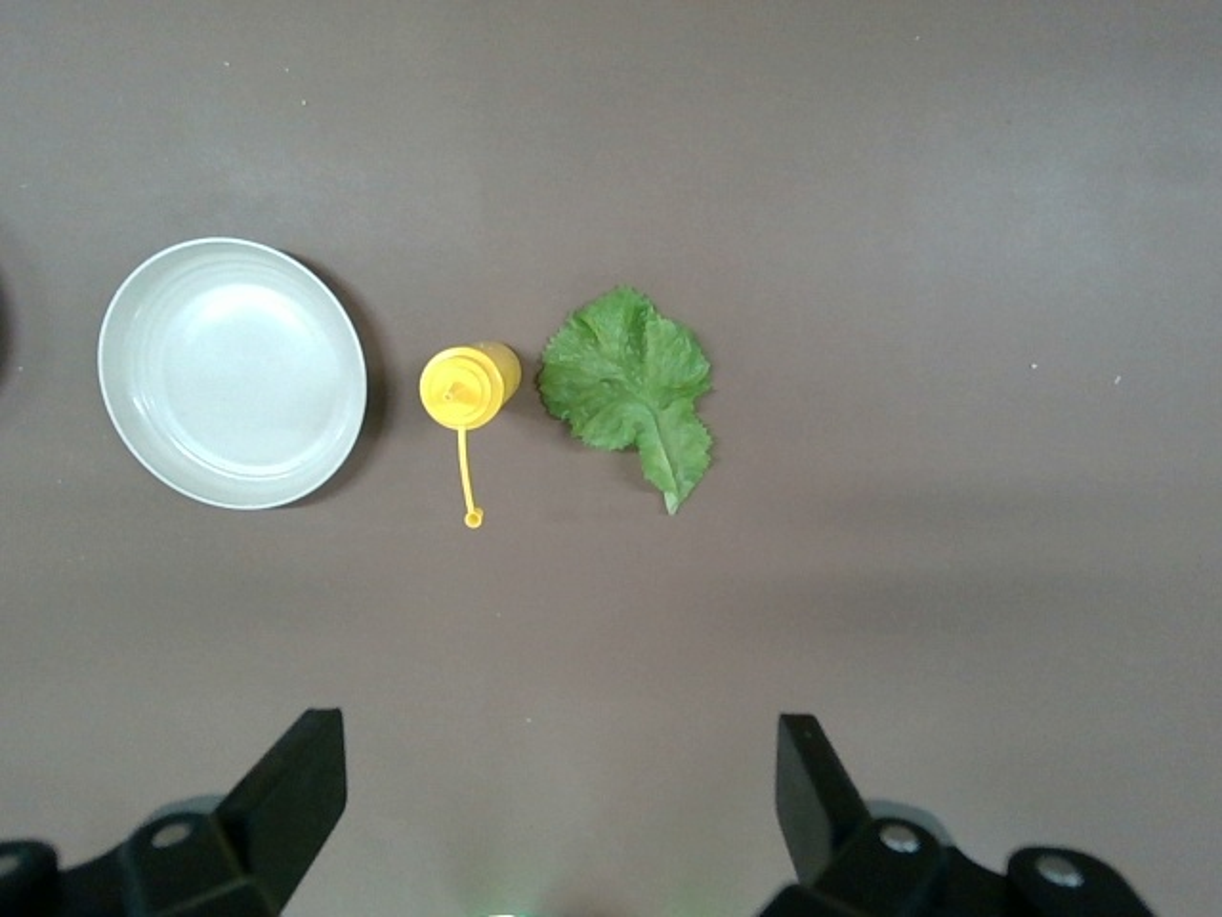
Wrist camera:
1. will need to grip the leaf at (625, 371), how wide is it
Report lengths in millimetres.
about 139 millimetres
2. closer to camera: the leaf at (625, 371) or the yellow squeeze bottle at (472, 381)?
the yellow squeeze bottle
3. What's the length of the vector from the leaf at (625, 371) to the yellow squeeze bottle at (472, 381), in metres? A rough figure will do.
about 0.16 metres
